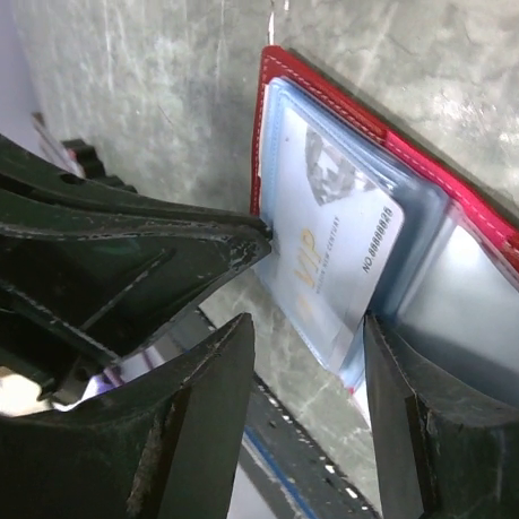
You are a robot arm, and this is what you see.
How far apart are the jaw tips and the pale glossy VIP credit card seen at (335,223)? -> About 3.6 cm
